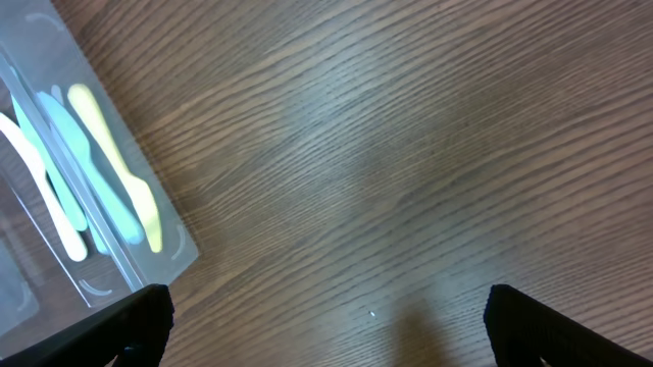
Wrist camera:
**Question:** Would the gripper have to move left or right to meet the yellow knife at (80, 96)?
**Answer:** left

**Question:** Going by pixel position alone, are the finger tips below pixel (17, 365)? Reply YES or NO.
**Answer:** NO

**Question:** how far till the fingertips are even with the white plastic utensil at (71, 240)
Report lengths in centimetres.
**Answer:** ~21.5 cm

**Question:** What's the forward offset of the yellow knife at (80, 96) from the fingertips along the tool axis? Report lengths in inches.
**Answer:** ~9.4 in

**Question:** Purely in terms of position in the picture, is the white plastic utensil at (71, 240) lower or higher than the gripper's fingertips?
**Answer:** higher

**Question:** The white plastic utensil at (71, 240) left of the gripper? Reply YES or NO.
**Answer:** YES

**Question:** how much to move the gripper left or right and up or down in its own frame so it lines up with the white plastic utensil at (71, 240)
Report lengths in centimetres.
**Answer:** left 26.7 cm and down 12.8 cm

